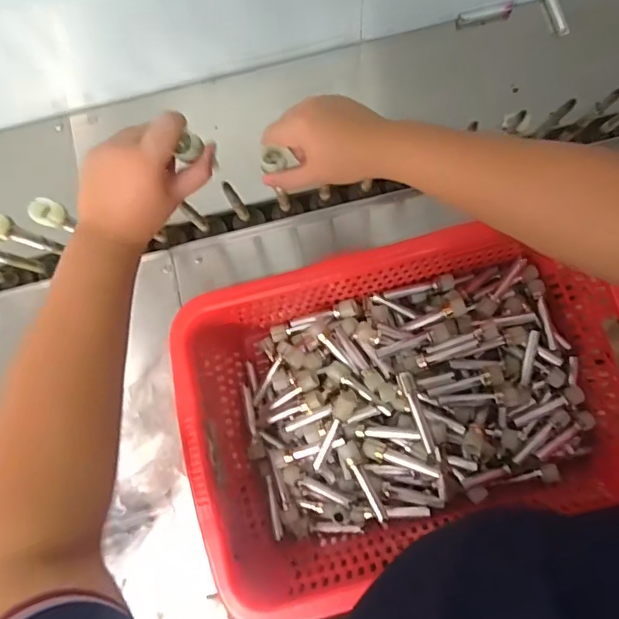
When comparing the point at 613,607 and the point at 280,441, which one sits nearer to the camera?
the point at 613,607

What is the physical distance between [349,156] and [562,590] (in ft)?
1.095

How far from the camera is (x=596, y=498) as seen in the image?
58.2 cm

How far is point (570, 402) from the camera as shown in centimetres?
68.0

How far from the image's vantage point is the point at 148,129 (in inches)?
14.99

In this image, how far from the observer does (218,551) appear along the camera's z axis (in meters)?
0.589

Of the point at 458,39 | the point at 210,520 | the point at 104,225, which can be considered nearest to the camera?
the point at 104,225

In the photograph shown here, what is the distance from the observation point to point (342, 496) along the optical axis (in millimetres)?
683

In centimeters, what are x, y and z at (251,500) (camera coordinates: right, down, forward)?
(-7.2, 23.5, 68.5)

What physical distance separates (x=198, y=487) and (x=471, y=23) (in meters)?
0.654

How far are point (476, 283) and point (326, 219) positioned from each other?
0.756ft

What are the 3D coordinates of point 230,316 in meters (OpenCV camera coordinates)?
(-0.098, 0.007, 0.659)

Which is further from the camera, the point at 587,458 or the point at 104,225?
the point at 587,458

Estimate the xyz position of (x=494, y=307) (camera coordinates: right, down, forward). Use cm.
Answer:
(24.3, -0.4, 69.1)

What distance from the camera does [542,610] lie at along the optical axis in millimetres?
250

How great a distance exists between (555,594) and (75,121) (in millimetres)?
700

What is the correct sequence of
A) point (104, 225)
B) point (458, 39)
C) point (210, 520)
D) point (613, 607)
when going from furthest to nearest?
point (458, 39)
point (210, 520)
point (104, 225)
point (613, 607)

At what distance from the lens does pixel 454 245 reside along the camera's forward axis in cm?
65.9

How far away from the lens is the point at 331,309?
0.717m

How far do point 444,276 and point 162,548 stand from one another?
1.756 feet

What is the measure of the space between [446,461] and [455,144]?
0.425 meters

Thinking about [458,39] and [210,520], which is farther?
[458,39]

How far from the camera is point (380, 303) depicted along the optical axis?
0.715 m
